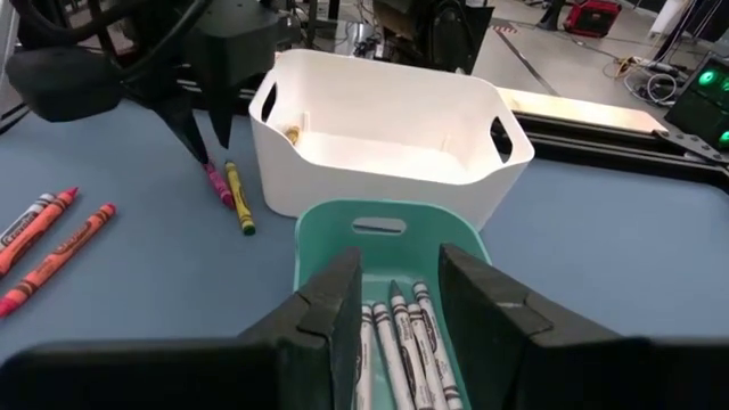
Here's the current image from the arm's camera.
The yellow crayon at pixel [234, 180] is where the teal tray at pixel [399, 232] has to end up. Which way does it move, left or right?
1: left 2: right
1
Can you tell me whether moving the gripper 6 cm forward would bring its fingertips beyond the teal tray at pixel [399, 232]?
1: No 2: Yes
1
Is the gripper's fingertip position short of the yellow crayon at pixel [234, 180] after moving 40 cm forward?
1: Yes 2: No
2
